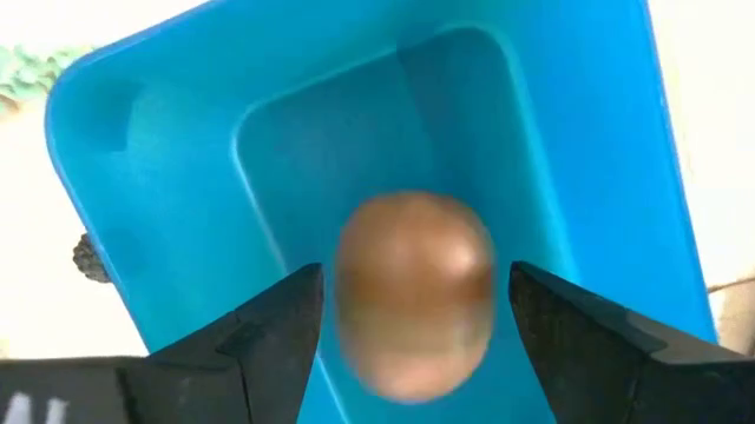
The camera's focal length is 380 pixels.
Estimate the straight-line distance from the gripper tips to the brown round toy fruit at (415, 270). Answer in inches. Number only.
0.3

